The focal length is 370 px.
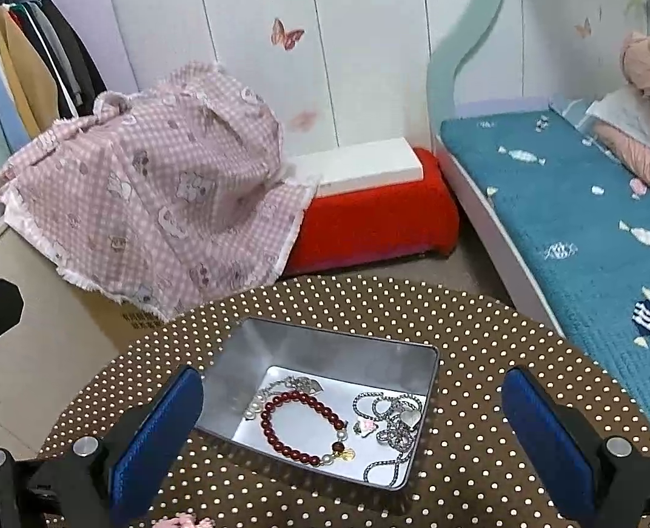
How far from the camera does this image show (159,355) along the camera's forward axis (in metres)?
0.35

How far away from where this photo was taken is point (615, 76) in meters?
1.14

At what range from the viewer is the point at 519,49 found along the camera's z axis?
1149 mm

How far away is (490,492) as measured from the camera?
0.19m

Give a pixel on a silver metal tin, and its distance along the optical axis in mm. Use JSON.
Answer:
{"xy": [255, 354], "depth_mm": 283}

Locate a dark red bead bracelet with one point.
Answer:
(301,427)

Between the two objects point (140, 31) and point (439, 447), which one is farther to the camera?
point (140, 31)

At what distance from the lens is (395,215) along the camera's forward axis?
4.073 feet

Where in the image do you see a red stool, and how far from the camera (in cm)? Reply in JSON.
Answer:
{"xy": [376, 221], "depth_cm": 125.5}

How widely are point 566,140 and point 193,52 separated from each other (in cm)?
140.8

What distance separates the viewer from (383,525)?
19.3 centimetres

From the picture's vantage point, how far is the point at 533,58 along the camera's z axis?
116.6cm

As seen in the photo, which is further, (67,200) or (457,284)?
(457,284)

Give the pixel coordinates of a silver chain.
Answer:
(392, 430)

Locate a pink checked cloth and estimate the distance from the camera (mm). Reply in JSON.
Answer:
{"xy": [158, 185], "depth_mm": 779}

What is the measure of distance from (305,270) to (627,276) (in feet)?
3.45

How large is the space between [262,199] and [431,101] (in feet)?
2.43

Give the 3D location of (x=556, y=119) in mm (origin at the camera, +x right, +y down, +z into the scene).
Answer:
(919, -588, 1213)

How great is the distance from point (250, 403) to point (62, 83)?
1259mm

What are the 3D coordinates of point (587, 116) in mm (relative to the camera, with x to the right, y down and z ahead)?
(955, -548, 1048)

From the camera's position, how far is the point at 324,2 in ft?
3.57
